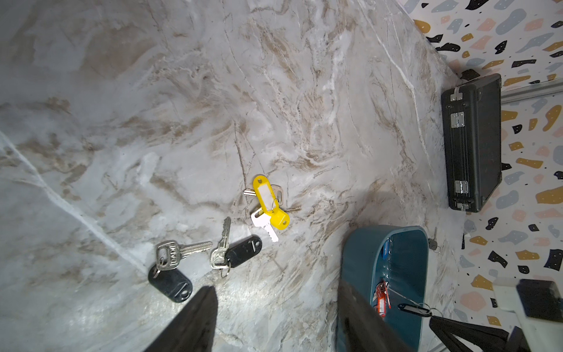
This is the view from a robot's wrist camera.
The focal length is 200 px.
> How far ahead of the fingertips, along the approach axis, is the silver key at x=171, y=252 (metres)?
Still 0.084 m.
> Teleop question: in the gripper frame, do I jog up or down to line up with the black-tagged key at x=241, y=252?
The gripper should go down.
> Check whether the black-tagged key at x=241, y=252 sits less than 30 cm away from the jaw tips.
Yes.
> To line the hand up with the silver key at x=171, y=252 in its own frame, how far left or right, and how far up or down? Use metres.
Move the gripper 0.106 m left and 0.058 m down.
